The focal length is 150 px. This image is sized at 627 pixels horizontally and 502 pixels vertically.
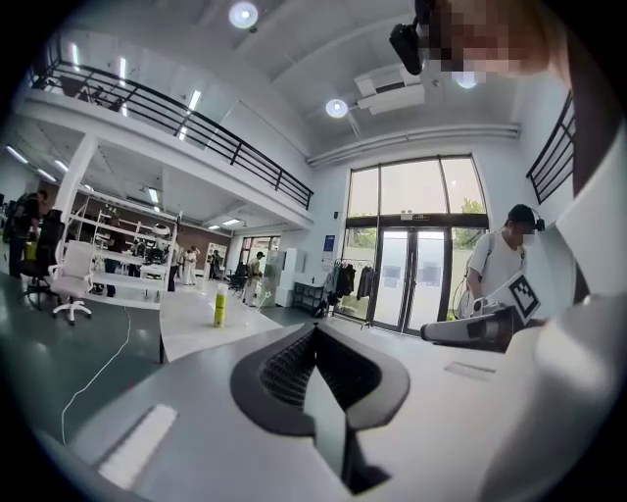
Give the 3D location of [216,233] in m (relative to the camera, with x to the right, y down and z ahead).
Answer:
(-4.161, -0.731, 5.659)

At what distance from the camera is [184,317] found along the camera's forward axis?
650 millimetres

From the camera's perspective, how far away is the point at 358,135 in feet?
11.833

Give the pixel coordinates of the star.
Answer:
[265, 293]

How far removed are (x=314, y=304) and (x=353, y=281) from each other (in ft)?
3.729

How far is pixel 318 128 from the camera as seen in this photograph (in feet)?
13.381

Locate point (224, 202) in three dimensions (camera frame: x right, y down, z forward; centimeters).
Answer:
(-256.5, -140.9, 381.6)

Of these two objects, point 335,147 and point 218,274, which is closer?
point 335,147

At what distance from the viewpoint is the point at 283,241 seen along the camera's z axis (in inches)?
203.42

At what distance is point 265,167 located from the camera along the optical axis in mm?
3350

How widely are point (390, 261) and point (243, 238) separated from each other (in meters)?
5.439

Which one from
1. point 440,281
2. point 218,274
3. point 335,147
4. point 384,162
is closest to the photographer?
point 440,281

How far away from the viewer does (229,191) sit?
2.562 metres

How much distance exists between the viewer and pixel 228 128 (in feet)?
8.315

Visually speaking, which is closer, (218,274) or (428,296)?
(428,296)

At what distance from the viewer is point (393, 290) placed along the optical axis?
10.362ft

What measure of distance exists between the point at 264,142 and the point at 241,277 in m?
4.533

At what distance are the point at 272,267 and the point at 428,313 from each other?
4.358 meters

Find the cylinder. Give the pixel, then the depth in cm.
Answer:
[220,305], 69.8 cm
